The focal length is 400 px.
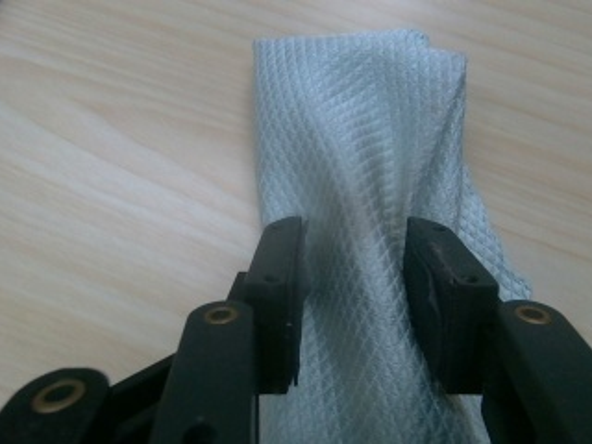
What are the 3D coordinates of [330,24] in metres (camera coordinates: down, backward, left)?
(-0.074, -0.150, -0.013)

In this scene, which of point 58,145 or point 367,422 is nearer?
point 367,422

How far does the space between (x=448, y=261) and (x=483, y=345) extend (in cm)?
1.6

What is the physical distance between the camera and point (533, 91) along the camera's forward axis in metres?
0.141

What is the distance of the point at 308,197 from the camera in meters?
0.103

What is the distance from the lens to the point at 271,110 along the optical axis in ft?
0.378

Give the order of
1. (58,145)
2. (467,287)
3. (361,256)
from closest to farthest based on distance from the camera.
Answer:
1. (467,287)
2. (361,256)
3. (58,145)

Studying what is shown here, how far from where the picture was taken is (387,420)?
0.081 m

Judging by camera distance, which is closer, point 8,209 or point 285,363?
point 285,363

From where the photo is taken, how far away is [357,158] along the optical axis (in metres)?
0.100

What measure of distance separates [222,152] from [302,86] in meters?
0.036

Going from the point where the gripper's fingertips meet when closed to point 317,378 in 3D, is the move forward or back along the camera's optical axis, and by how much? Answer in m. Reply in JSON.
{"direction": "back", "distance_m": 0.022}

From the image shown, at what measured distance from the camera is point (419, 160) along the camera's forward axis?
10.0cm

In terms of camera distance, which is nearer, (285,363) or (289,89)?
(285,363)

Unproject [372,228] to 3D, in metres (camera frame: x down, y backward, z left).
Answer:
(0.002, -0.094, -0.018)

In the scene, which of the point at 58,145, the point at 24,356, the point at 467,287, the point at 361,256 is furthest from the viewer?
the point at 58,145

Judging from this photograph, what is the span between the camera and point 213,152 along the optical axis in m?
0.133

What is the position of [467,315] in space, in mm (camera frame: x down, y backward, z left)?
(17, -69, -30)

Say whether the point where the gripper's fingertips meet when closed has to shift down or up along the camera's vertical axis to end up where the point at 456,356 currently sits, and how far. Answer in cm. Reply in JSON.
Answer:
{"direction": "down", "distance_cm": 1.8}

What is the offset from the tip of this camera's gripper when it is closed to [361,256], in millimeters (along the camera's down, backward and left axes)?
(1, 20, 0)

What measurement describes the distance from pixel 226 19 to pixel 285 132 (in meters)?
0.068

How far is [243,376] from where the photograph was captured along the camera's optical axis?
0.177 ft

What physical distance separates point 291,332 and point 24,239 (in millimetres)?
95

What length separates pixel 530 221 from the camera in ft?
0.412

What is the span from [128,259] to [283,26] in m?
0.099

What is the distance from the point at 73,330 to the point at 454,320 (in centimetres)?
10.2

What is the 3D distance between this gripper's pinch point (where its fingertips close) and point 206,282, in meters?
0.043
